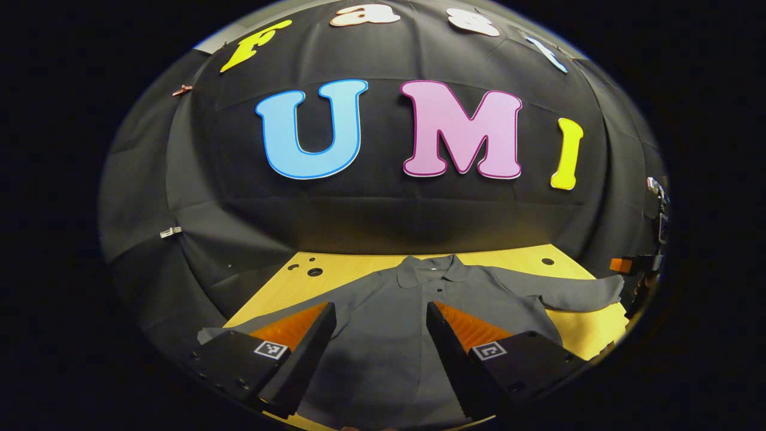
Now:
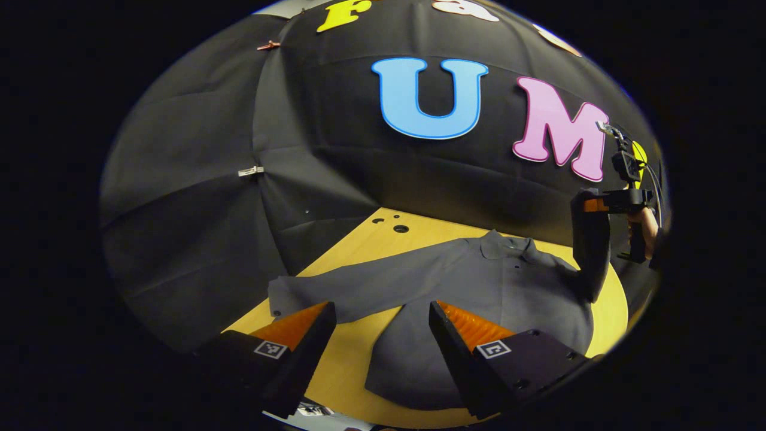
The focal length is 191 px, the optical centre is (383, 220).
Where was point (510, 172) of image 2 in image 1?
[409, 195]
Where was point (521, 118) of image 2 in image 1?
[408, 131]
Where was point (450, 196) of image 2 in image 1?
[354, 230]
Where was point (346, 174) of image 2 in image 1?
[254, 224]
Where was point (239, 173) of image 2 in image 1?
[161, 235]
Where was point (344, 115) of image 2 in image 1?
[240, 165]
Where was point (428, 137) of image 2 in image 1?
[313, 177]
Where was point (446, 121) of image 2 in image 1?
[328, 155]
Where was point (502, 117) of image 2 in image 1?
[388, 135]
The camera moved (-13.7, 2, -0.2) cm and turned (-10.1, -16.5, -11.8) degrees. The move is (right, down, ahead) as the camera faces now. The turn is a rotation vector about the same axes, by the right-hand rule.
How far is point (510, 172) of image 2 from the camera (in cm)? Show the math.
In image 1: (409, 195)
Lens distortion: too large to triangulate
Estimated depth ≈ 46.2 cm
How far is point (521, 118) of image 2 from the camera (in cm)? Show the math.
In image 1: (408, 131)
Lens distortion: too large to triangulate
Estimated depth ≈ 34.5 cm
